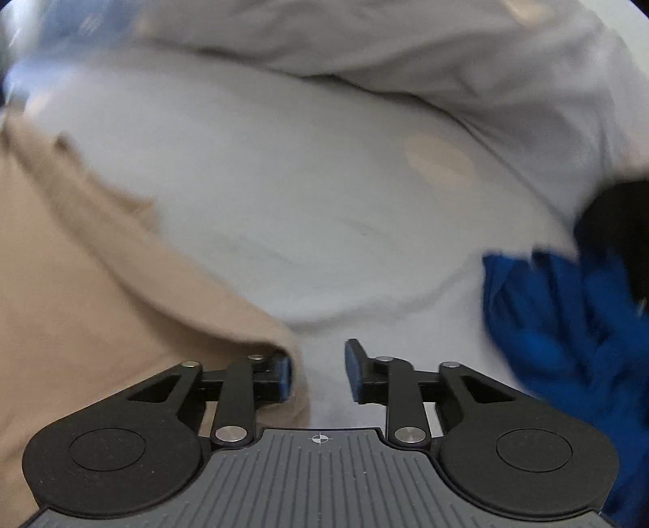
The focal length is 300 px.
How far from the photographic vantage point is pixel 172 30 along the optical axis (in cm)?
30.0

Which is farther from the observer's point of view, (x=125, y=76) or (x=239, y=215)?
(x=125, y=76)

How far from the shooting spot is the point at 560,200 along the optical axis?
11.84 inches

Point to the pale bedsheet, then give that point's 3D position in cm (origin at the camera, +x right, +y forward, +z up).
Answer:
[283, 182], at (-3.2, 25.7, 7.6)

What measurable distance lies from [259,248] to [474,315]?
18.4 centimetres

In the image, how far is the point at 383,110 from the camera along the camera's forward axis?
0.34 m

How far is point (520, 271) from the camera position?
9.60 inches

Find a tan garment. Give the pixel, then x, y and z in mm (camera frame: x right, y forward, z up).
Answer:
(81,284), at (-172, 168, -10)

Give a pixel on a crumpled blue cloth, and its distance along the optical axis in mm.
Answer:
[568,325], 229 mm

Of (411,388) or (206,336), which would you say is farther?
(206,336)

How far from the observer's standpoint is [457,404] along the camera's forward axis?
2.59 inches

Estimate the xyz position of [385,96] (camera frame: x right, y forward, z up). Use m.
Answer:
(0.087, 0.352, 0.232)

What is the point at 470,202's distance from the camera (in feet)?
0.97

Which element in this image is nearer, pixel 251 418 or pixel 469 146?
pixel 251 418

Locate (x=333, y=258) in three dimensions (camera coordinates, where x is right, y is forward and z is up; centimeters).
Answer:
(0.9, 23.2, 0.9)

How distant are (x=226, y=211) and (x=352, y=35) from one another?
259mm

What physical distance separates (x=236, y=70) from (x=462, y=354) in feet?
1.38

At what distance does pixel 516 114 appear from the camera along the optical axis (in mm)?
282

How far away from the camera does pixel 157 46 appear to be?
13.16 inches

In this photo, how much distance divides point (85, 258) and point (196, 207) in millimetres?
102
